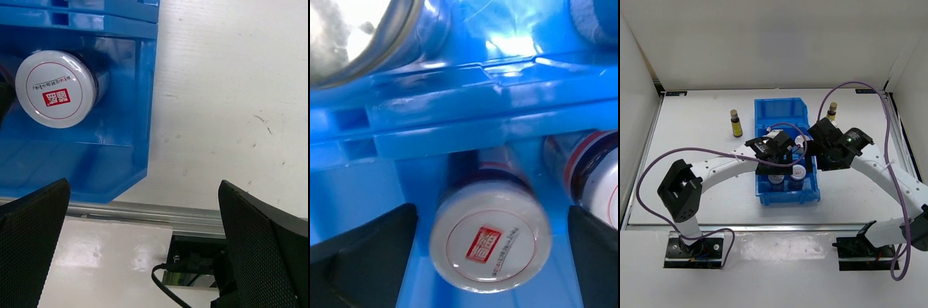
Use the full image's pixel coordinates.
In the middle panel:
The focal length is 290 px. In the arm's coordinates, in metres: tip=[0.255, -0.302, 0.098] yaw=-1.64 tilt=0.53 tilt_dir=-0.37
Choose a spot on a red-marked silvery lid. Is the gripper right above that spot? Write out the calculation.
Red-marked silvery lid: pixel (490, 238)
Where the gripper would land: (490, 211)
Offset right in the image ≈ -0.004 m
Offset up in the image ≈ -0.003 m
Image right, in the arm's axes = (cos(yaw), sin(yaw)) = (cos(-1.64), sin(-1.64)) = (-0.069, -0.998)
Image up, in the arm's axes = (-sin(yaw), cos(yaw)) = (0.998, -0.069)
Move = offset right × image right + offset up × image up = -0.004 × (-0.069, -0.998) + (-0.003) × (0.998, -0.069) = (-0.003, 0.004) m
Target = tip + move = (0.255, -0.302) + (-0.003, 0.004) = (0.252, -0.298) m
Length of the move = √((-0.003)² + 0.004²) = 0.005 m
Lined up (within 0.02 m)? 0.005 < 0.02, so yes
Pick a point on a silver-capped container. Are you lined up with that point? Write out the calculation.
Silver-capped container: pixel (344, 37)
Where the gripper would land: (490, 211)
Offset right in the image ≈ -0.035 m
Offset up in the image ≈ 0.076 m
Image right, in the arm's axes = (cos(yaw), sin(yaw)) = (cos(-1.64), sin(-1.64)) = (-0.069, -0.998)
Image up, in the arm's axes = (-sin(yaw), cos(yaw)) = (0.998, -0.069)
Move = offset right × image right + offset up × image up = -0.035 × (-0.069, -0.998) + 0.076 × (0.998, -0.069) = (0.078, 0.030) m
Target = tip + move = (0.255, -0.302) + (0.078, 0.030) = (0.333, -0.272) m
Length of the move = √(0.078² + 0.030²) = 0.084 m
Lined up (within 0.02 m)? 0.084 ≥ 0.02, so no
